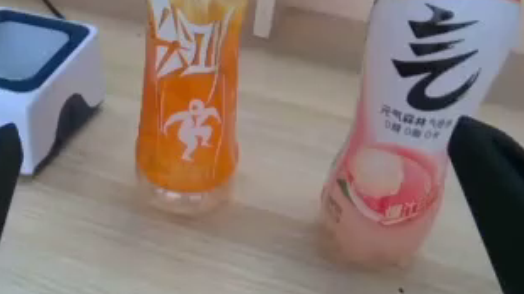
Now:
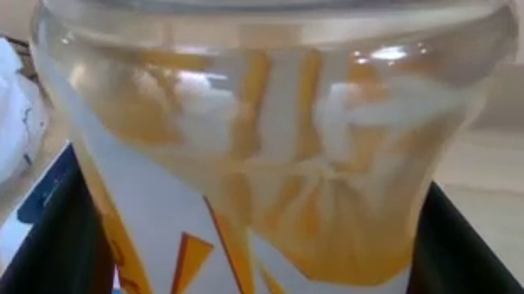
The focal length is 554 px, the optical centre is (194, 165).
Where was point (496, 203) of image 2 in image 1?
[329, 123]
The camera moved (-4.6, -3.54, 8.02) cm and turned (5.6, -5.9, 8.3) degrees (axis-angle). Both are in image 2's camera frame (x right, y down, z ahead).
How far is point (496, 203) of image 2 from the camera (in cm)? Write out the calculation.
Same point in image 1: (329, 123)
Lens distortion: small
With the camera's turn undone = (329, 123) rotated by (-5.6, 5.9, -8.3) degrees = (386, 153)
Shift in x = 386 − 496 = -110 px
Pixels from centre = 386 − 194 = 192 px
Depth = (focal length × move right − pixels from centre × move ahead) ÷ shift = (554 × (-4.6) − 192 × 8.02) ÷ (-110) = (-2548.4 − 1539.84) ÷ (-110) = -4088.24 ÷ (-110) = 37.2 cm
